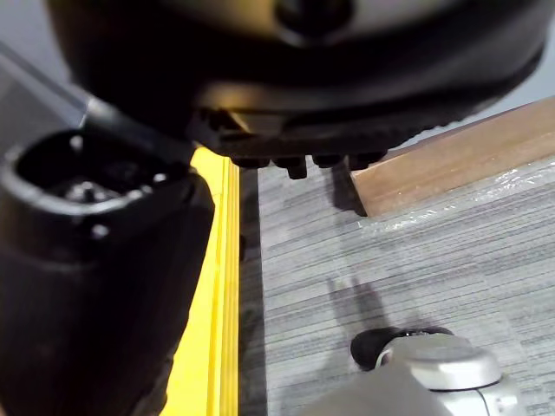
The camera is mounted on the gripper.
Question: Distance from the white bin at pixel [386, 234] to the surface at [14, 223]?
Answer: I'd need a view that shows the white bin, and this one doesn't.

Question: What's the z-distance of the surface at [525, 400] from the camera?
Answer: about 438 mm

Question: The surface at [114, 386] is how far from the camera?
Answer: about 55 mm

